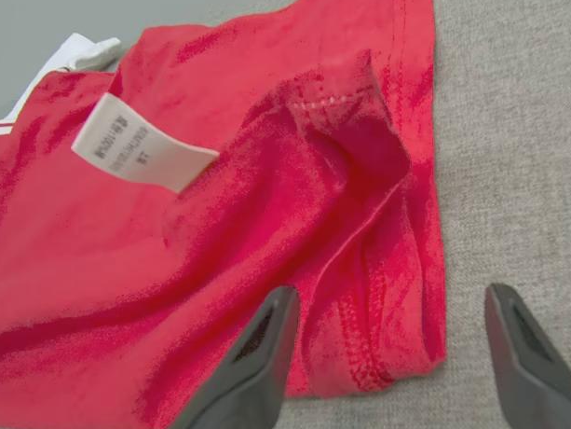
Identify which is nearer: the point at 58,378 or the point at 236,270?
the point at 236,270

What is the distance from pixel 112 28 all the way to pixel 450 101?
0.753 metres

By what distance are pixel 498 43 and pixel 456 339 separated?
0.112 m

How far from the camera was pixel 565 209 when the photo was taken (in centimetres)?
11.5

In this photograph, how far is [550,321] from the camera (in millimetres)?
103

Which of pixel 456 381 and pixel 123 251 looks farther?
pixel 123 251

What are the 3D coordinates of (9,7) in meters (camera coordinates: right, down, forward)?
(-0.413, -0.312, 0.822)

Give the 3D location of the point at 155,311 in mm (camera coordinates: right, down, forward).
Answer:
(-45, 35, 172)

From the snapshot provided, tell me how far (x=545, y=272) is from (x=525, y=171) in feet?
0.112

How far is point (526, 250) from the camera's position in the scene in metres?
0.116

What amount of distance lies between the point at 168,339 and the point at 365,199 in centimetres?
7.7

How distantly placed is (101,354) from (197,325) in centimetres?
5.3

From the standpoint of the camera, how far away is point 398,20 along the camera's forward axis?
0.629 feet

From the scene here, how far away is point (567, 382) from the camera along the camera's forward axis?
68 millimetres

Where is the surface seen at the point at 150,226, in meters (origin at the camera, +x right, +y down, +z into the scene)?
(-0.055, 0.006, 0.209)

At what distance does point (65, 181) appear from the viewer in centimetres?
27.2

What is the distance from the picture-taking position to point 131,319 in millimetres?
177

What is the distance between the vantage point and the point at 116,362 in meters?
0.172

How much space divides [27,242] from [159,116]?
0.092m

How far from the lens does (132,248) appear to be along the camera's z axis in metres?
0.187

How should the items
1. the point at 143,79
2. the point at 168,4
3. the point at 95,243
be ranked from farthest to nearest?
the point at 168,4 → the point at 143,79 → the point at 95,243

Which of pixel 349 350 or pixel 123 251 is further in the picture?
pixel 123 251

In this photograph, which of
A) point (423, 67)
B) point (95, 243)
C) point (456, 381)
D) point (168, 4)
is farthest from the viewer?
point (168, 4)
